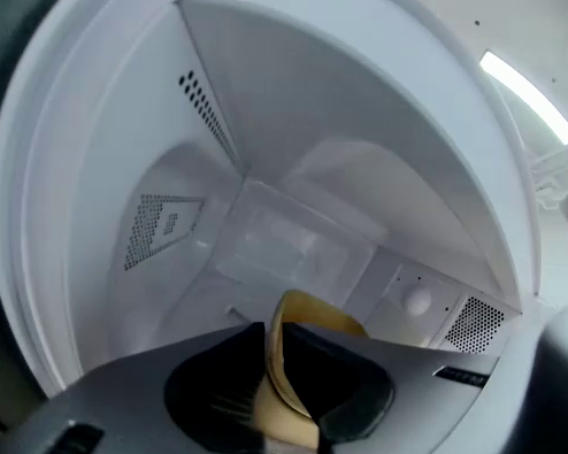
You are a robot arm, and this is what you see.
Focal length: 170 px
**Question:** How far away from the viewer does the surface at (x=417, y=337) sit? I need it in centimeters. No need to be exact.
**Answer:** 18 cm

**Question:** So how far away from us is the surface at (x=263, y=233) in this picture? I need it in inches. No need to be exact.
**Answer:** 14 in

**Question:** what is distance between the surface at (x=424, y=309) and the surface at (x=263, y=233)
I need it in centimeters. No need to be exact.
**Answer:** 30 cm

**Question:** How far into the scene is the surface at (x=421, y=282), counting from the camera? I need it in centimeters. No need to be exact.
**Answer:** 21 cm

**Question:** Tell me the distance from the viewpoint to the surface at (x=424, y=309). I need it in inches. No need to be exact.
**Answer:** 7 in

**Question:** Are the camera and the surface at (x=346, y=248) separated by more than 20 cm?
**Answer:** yes

